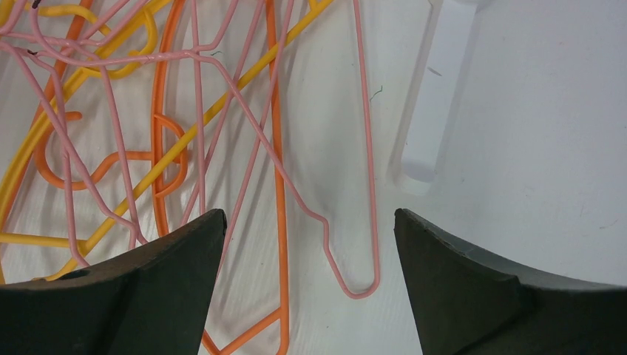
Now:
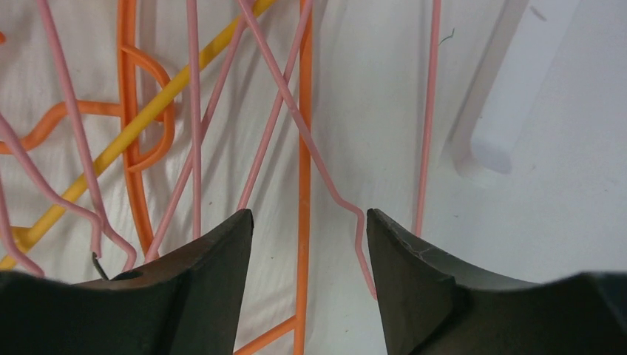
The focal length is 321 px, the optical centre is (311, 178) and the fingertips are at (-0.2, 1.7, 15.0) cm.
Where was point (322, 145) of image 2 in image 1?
[293, 174]
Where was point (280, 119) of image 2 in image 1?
[260, 156]
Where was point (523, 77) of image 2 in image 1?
[432, 114]
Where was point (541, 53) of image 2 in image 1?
[442, 97]
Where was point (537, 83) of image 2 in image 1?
[443, 117]
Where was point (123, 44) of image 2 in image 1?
[154, 113]
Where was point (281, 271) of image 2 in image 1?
[269, 275]
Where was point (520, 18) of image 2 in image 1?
[422, 75]
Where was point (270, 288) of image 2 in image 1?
[260, 291]
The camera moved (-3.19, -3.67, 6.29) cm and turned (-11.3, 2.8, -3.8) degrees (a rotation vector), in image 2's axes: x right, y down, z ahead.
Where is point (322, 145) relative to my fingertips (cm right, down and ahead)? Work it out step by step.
In image 1: (293, 174)
Lens distortion: small
Corrected for the turn = (293, 174) rotated by (11.3, -2.8, 3.8) degrees = (279, 108)
Disparity in x = 279 − 322 = -43 px
Pixels from centre = 279 − 311 = -32 px
Depth = (focal length × move right − pixels from centre × move ahead) ÷ disparity = (321 × (-3.19) − (-32) × 6.29) ÷ (-43) = (-1023.99 − (-201.28)) ÷ (-43) = -822.71 ÷ (-43) = 19.1 cm
Right of the camera = (x − centre x) × depth ÷ focal length = (322 − 311) × 19.1 ÷ 321 = 0.7 cm
Down from the camera = (y − centre y) × depth ÷ focal length = (145 − 178) × 19.1 ÷ 321 = -2.0 cm
Offset = (right, down, depth) − fingertips = (0.7, -2.0, 19.1) − (-0.2, 1.7, 15.0) = (0.9, -3.7, 4.1) cm
Would closing now pinch that exact spot? no
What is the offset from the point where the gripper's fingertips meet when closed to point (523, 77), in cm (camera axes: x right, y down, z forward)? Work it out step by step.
In image 1: (432, 114)
Lens distortion: small
Corrected for the turn = (432, 114) rotated by (11.3, -2.8, 3.8) degrees = (427, 55)
Disparity in x = 427 − 523 = -96 px
Pixels from centre = 427 − 311 = 116 px
Depth = (focal length × move right − pixels from centre × move ahead) ÷ disparity = (321 × (-3.19) − 116 × 6.29) ÷ (-96) = (-1023.99 − 729.64) ÷ (-96) = -1753.63 ÷ (-96) = 18.3 cm
Right of the camera = (x − centre x) × depth ÷ focal length = (523 − 311) × 18.3 ÷ 321 = 12.1 cm
Down from the camera = (y − centre y) × depth ÷ focal length = (77 − 178) × 18.3 ÷ 321 = -5.8 cm
Offset = (right, down, depth) − fingertips = (12.1, -5.8, 18.3) − (-0.2, 1.7, 15.0) = (12.3, -7.5, 3.3) cm
Would closing now pinch that exact spot? no
